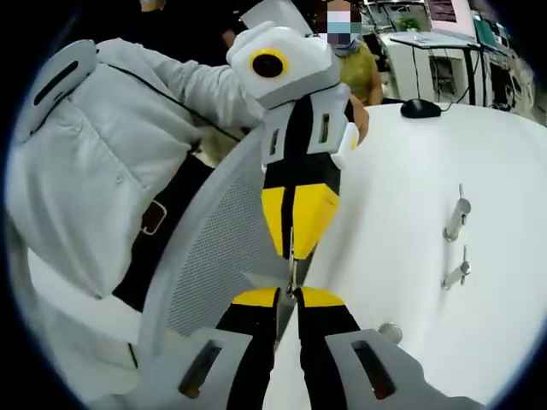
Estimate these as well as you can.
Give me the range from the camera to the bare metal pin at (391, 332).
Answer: The depth is 5.4 in.
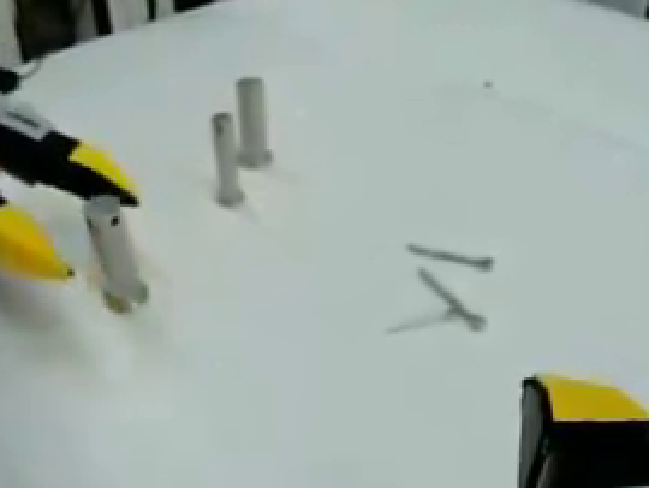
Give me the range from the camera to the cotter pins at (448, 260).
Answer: The depth is 11.7 in.
